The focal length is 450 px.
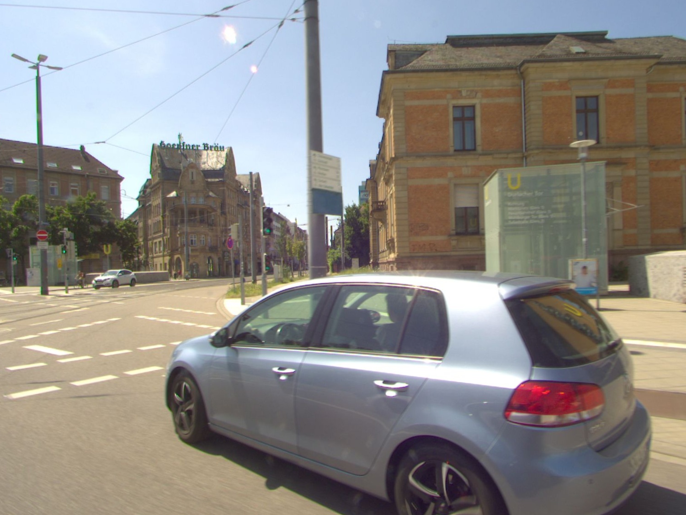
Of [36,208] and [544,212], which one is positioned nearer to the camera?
[544,212]

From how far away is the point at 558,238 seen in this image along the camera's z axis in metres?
14.7

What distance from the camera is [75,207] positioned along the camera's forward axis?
5834cm

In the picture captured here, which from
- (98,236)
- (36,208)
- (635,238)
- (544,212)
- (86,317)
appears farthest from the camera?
(98,236)

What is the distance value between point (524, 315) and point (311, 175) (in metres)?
7.47

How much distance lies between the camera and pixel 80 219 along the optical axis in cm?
5870

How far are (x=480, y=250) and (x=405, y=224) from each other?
4200 millimetres

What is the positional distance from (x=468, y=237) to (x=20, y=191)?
65.0 metres

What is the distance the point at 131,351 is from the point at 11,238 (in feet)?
198

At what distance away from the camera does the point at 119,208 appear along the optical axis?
235 ft

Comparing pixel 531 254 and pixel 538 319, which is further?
pixel 531 254

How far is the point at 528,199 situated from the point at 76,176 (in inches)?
2779

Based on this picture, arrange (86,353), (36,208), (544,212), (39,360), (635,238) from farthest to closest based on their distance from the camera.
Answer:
(36,208) > (635,238) > (544,212) > (86,353) > (39,360)

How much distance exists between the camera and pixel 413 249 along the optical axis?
23.8m

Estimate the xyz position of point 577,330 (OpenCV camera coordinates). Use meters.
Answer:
(1.63, 0.48, 3.07)

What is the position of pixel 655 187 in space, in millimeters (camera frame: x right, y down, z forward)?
(16543, -3530, 23595)

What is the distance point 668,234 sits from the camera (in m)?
23.5

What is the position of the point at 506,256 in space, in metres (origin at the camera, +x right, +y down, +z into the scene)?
(5.49, -0.03, 14.97)

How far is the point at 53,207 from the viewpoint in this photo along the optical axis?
205 feet

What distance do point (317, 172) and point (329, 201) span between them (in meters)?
0.65

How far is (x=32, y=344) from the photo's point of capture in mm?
9049

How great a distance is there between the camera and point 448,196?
23814 millimetres

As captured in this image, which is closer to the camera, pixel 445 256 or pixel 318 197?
pixel 318 197
